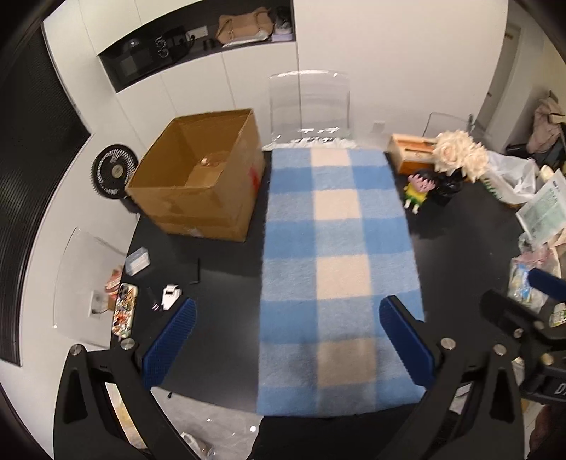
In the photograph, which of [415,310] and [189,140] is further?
[189,140]

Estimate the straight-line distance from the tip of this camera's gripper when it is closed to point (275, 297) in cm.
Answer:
36.1

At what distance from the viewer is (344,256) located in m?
0.506

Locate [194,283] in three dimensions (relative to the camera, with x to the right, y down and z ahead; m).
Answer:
(-0.236, 0.128, 0.505)

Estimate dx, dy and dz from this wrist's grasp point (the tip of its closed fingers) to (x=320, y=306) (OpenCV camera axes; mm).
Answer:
(71, 127, 324)

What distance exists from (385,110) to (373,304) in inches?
52.36

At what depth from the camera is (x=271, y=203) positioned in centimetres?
59.7

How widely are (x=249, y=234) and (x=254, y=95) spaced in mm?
1035

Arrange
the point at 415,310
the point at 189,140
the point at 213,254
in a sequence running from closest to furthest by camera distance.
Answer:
the point at 415,310 → the point at 213,254 → the point at 189,140

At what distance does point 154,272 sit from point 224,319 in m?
0.258

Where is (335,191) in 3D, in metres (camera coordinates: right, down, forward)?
(0.134, -0.118, 0.600)

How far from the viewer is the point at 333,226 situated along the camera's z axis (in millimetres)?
547

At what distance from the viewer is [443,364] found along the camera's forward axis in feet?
0.177

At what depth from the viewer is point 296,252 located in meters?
0.522

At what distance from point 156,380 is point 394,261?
1.735 ft

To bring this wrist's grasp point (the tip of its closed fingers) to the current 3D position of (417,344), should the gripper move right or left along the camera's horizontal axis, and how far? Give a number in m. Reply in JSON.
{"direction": "right", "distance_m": 0.054}

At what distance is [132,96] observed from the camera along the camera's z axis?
973 mm

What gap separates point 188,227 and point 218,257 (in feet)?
0.361

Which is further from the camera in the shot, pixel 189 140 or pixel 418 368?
pixel 189 140

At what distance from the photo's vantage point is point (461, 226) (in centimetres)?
51.1

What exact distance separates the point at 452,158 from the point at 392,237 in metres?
0.267

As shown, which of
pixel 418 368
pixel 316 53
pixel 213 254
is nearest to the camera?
pixel 418 368

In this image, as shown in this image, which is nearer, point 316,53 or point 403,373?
point 403,373

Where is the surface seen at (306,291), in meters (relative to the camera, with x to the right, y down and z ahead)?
(0.041, 0.129, 0.475)

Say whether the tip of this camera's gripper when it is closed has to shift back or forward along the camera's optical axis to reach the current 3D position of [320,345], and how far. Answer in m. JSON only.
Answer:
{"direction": "forward", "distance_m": 0.282}

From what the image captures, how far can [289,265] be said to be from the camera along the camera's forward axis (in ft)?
1.666

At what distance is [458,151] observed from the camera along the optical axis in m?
0.381
